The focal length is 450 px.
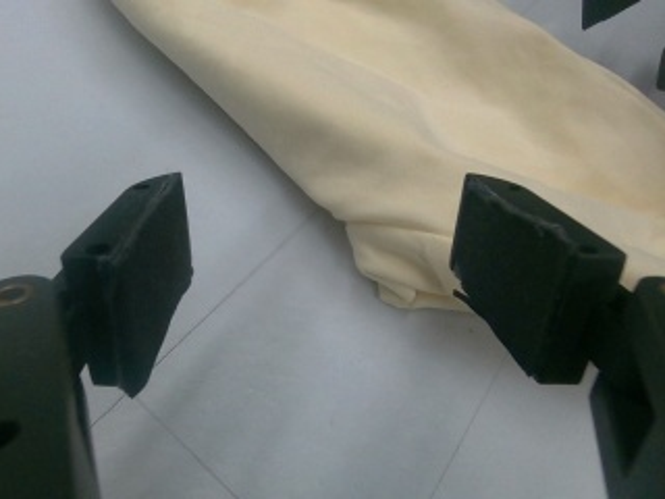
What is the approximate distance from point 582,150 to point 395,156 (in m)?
0.099

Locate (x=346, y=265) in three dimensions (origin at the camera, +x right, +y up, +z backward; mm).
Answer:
(5, -6, -181)

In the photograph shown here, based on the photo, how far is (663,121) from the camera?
0.213 metres

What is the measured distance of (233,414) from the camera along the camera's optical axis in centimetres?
14.1

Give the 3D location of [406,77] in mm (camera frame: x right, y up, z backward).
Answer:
(34, 80, -213)

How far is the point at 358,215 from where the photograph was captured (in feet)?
0.555

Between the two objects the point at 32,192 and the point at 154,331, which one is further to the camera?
the point at 32,192

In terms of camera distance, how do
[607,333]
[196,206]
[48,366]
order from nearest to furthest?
1. [48,366]
2. [607,333]
3. [196,206]

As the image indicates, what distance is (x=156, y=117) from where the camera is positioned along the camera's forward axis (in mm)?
190

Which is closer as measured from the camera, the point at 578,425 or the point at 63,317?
the point at 63,317

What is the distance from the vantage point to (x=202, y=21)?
177mm

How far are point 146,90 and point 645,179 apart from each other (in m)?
0.225

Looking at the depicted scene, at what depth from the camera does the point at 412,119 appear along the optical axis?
18.8 cm

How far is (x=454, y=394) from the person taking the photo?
167mm

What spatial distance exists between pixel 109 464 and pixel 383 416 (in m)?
0.087

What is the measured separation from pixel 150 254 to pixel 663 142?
8.89 inches

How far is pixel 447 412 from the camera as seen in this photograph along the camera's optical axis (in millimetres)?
163

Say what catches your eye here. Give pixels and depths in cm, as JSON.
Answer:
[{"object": "pale yellow garment", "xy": [433, 115], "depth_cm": 20.5}]
